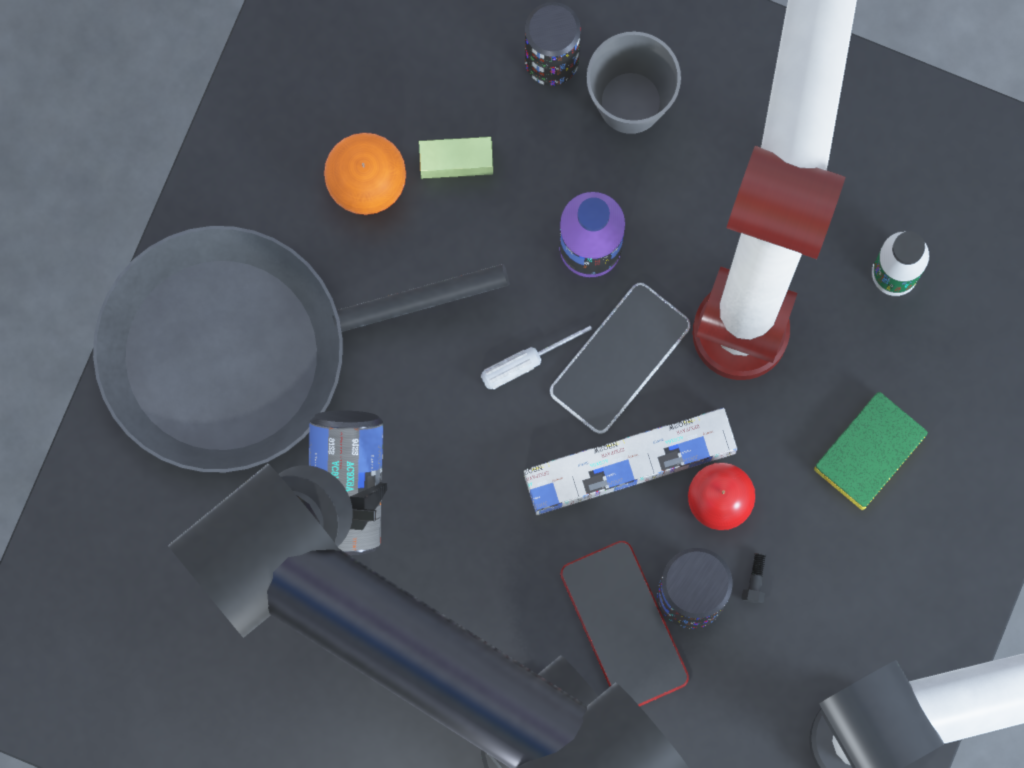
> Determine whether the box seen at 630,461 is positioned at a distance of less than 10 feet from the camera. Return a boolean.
false
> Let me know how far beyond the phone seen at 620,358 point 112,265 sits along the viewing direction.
roughly 3.1 feet
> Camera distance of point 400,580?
roughly 12.3 feet
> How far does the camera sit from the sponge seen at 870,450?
roughly 12.3 feet
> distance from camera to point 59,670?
roughly 12.3 feet
